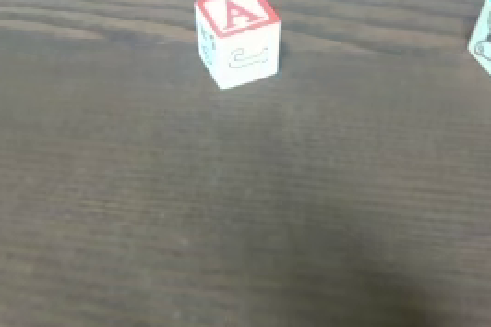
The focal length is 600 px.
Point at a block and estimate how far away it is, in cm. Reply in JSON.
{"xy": [237, 21], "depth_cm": 25.8}
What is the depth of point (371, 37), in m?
0.296
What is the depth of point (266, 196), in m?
0.242
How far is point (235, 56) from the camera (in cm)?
26.4
